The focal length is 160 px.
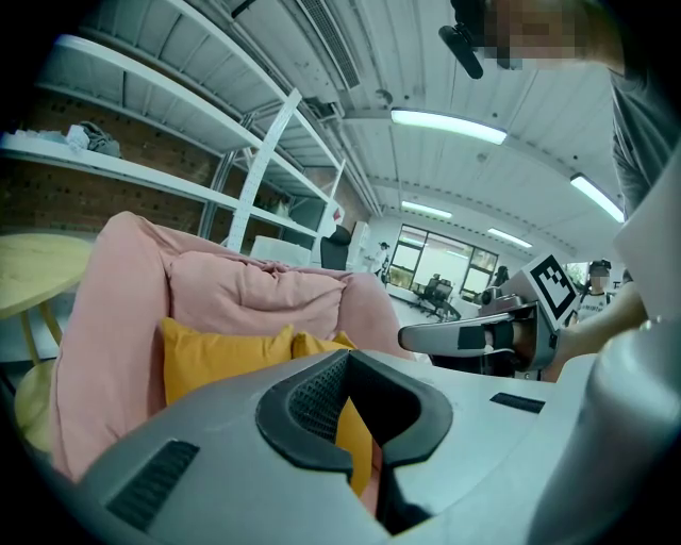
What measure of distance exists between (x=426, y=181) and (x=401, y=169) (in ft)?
1.881

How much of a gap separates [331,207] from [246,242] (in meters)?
1.075

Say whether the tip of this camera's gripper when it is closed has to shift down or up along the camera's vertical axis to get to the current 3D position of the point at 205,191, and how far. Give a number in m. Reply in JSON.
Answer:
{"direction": "up", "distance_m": 0.484}

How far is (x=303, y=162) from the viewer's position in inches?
68.98

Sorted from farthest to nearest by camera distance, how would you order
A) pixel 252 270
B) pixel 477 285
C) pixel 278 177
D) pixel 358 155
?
pixel 477 285 → pixel 358 155 → pixel 278 177 → pixel 252 270

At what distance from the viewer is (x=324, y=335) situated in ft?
1.130

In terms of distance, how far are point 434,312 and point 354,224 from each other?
3286mm

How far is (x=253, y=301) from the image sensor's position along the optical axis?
0.817ft

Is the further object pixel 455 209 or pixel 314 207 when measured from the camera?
pixel 455 209

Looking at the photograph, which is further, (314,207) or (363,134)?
(363,134)

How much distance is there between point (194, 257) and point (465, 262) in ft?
18.131

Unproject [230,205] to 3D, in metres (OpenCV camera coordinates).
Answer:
(-0.683, -0.397, 0.812)

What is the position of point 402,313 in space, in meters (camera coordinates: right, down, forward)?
(1.377, 0.980, 3.578)

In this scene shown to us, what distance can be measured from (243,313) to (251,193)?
3.250 feet

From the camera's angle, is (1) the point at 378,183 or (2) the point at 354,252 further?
(2) the point at 354,252

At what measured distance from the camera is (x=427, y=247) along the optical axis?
452.9 cm

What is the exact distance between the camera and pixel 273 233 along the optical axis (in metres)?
1.955

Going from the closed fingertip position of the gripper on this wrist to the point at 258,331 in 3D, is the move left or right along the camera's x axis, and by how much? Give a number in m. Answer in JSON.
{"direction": "left", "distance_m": 0.153}

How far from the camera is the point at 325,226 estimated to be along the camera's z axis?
185.9 centimetres

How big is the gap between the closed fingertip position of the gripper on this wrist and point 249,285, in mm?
221

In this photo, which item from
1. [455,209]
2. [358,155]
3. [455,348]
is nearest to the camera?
[455,348]

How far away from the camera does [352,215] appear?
4.037 m

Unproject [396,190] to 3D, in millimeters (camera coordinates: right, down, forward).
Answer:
(1190, -1859, 3329)

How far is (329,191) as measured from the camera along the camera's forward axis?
1740 mm

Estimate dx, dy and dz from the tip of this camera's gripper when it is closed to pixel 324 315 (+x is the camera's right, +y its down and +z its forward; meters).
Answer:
(-0.052, 0.044, 0.238)

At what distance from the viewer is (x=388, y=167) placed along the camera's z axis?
286.5cm

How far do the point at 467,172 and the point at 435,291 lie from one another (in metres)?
3.156
